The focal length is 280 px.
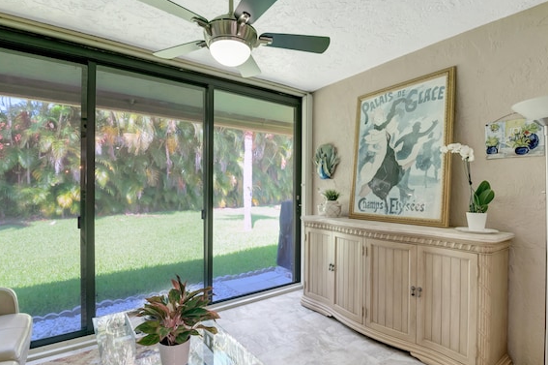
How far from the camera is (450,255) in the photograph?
79.0 inches

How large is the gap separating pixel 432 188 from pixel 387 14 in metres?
1.41

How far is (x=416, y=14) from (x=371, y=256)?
1903mm

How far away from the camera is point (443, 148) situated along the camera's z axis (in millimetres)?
2265

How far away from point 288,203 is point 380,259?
5.20 ft

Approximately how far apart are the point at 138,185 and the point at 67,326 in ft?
4.32

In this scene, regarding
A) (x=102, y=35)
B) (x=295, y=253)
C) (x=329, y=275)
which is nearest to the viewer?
(x=102, y=35)

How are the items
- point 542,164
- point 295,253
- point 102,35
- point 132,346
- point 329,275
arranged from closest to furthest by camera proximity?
1. point 132,346
2. point 542,164
3. point 102,35
4. point 329,275
5. point 295,253

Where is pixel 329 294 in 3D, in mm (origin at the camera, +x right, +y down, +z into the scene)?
(555, 1134, 2824)

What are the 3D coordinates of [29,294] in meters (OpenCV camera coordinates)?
(-1.99, 0.91, 2.22)

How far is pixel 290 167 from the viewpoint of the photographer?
12.3 ft

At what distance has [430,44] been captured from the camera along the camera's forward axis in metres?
2.50

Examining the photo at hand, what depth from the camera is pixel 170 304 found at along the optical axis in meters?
1.54

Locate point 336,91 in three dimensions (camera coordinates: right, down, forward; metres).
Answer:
(0.76, -1.10, 3.41)

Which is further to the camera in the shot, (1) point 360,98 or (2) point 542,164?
(1) point 360,98

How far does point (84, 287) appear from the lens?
238cm

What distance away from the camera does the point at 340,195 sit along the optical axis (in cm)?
333

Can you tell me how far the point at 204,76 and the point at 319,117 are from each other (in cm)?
152

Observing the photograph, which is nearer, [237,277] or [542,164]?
[542,164]

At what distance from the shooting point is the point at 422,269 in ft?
7.03

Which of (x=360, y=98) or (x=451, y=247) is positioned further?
(x=360, y=98)

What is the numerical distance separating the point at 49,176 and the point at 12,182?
24cm

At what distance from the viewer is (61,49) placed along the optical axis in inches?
89.3
